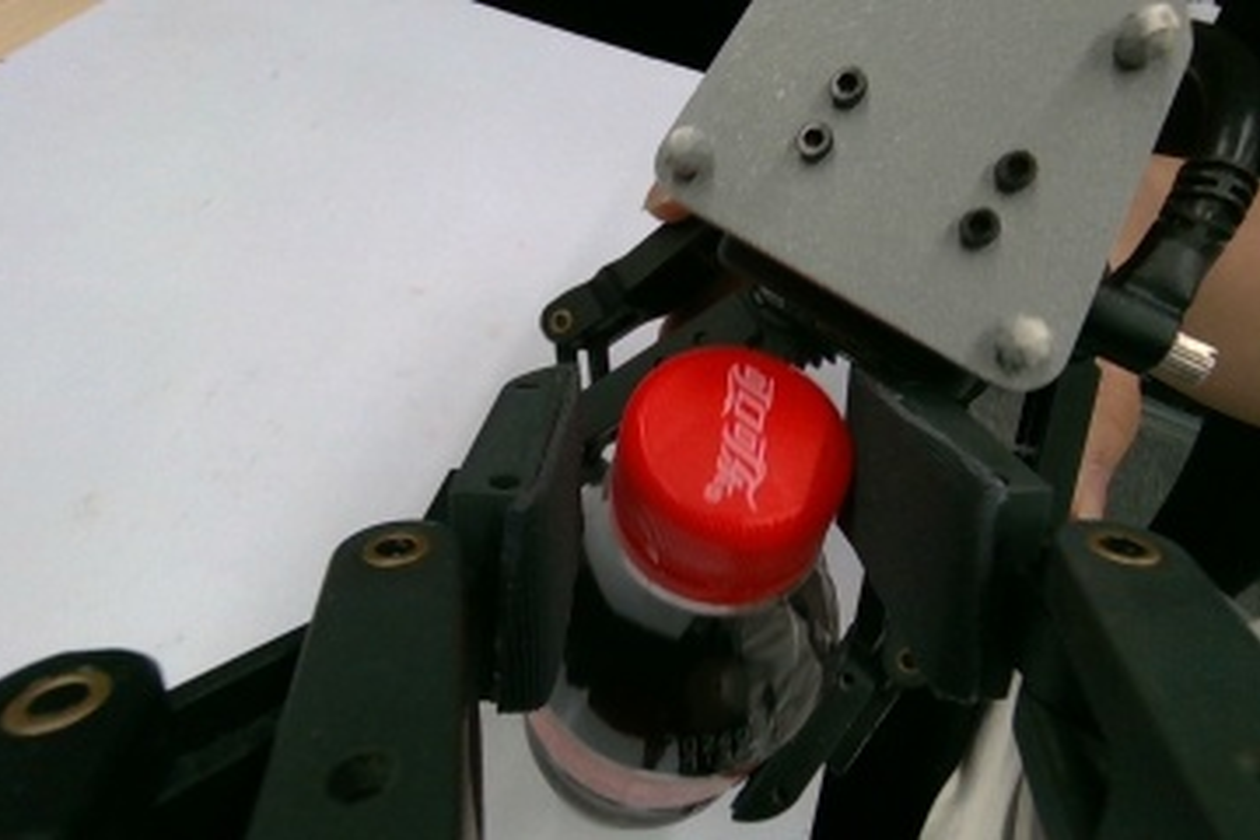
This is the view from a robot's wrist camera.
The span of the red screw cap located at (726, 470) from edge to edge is 2.7 cm.
